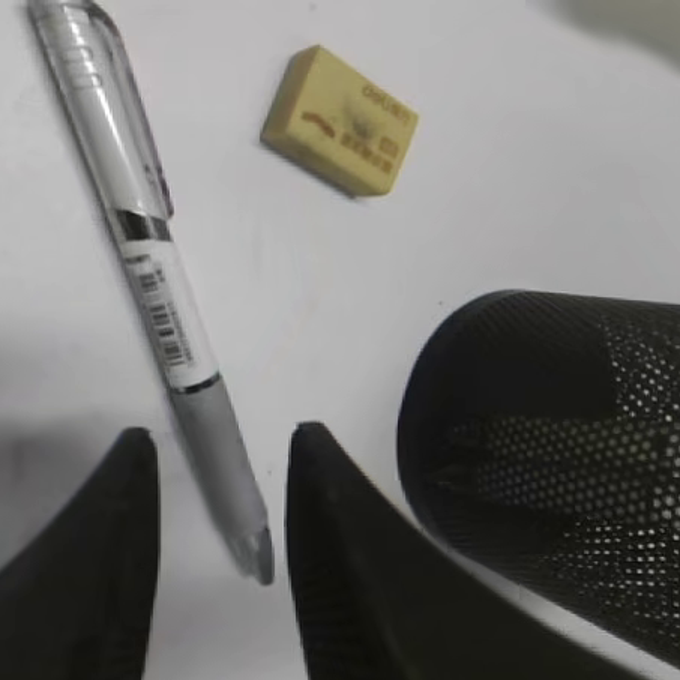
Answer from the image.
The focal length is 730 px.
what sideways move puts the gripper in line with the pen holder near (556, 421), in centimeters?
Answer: right by 6.6 cm
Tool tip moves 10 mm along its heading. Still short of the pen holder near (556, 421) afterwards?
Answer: yes
